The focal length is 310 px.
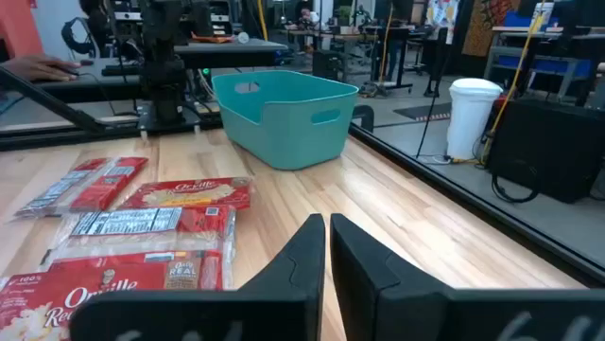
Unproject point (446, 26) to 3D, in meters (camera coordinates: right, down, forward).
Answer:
(1.831, -1.807, 3.836)

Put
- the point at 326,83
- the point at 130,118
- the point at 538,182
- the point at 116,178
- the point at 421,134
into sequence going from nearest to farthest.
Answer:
the point at 116,178 → the point at 326,83 → the point at 130,118 → the point at 538,182 → the point at 421,134

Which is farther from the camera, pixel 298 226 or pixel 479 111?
pixel 479 111

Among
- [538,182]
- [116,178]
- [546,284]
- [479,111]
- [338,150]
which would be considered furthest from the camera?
[479,111]

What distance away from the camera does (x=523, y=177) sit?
2081mm

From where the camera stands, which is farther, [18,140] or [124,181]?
[18,140]

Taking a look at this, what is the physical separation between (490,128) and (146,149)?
8.629 ft

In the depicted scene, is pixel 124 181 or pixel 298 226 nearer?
pixel 298 226

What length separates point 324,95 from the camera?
61.6cm

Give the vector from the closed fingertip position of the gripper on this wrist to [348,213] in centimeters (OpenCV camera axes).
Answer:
(5.2, 3.7, 29.8)

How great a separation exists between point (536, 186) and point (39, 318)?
7.817ft

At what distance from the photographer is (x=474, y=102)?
2.31m

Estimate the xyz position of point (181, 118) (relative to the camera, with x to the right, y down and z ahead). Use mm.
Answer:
(-269, -118, 692)

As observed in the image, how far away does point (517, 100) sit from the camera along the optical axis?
2.02 metres

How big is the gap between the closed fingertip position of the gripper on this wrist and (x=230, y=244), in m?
0.25

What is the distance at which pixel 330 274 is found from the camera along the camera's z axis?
9.5 cm

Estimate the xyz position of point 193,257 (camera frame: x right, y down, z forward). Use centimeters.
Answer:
(-10.2, 8.1, 29.1)

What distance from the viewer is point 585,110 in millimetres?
1847

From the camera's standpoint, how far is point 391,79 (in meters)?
4.49

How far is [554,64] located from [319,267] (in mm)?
3615

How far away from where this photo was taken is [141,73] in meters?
0.60

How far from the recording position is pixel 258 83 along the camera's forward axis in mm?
647

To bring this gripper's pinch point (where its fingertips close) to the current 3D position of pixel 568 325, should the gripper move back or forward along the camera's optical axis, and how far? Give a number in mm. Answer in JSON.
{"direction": "back", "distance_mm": 73}

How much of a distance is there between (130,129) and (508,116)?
227.3 cm

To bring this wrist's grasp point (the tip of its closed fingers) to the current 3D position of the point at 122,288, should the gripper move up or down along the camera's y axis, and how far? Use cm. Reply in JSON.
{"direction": "down", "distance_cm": 8.0}

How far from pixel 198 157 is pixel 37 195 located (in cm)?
23.5

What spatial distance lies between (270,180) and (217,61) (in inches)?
24.63
